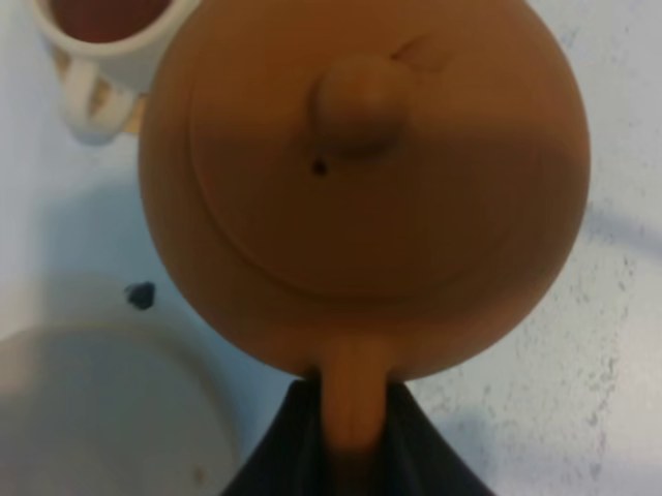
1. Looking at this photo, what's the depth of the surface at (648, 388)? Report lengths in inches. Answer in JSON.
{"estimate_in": 7.3}
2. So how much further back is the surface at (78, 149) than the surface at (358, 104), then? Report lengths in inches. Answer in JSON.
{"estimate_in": 5.1}
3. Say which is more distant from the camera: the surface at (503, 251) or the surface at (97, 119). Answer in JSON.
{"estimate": "surface at (97, 119)"}
